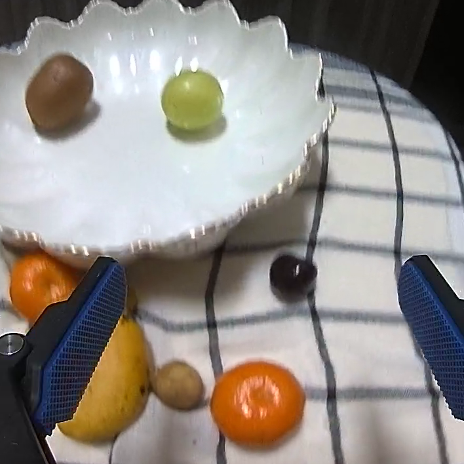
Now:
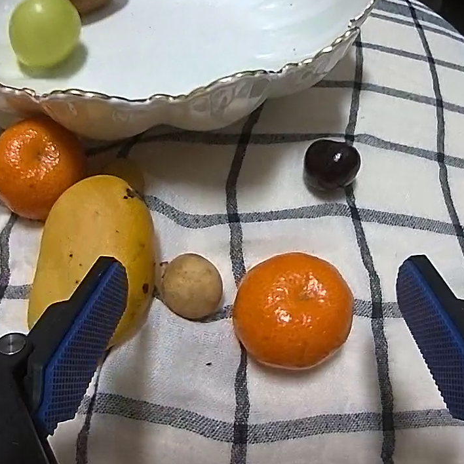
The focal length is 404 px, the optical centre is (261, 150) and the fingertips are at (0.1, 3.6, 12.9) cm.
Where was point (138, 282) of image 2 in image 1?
[136, 385]
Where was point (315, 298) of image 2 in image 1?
[271, 396]
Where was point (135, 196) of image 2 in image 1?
[130, 318]
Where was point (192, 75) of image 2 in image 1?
[172, 193]
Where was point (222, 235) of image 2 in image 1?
[202, 340]
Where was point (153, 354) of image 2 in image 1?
[151, 435]
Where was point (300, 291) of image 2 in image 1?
[259, 391]
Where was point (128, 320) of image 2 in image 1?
[131, 412]
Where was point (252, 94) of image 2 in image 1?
[216, 236]
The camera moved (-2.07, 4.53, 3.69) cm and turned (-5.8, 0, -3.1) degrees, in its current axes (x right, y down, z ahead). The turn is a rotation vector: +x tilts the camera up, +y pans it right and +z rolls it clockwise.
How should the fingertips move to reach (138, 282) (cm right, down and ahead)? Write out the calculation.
Same point in image 1: (136, 385)
Lens distortion: too large to triangulate
Depth ≈ 14.0 cm
Right of the camera ≈ -4.6 cm
Down from the camera ≈ 4.9 cm
From the fingertips = (right, down, depth) − fingertips = (-4.6, 4.9, 14.0) − (0.1, 3.6, 12.9) = (-4.7, 1.3, 1.1) cm
Between the fingers? maybe
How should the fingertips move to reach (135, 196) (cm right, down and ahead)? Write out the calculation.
Same point in image 1: (130, 318)
Lens distortion: too large to triangulate
Depth ≈ 16.0 cm
Right of the camera = (x − centre x) × depth / focal length = (135 − 261) × 16.0 / 404 = -5.0 cm
Down from the camera = (y − centre y) × depth / focal length = (196 − 150) × 16.0 / 404 = 1.8 cm
From the fingertips = (right, down, depth) − fingertips = (-5.0, 1.8, 16.0) − (0.1, 3.6, 12.9) = (-5.1, -1.8, 3.1) cm
Between the fingers? no
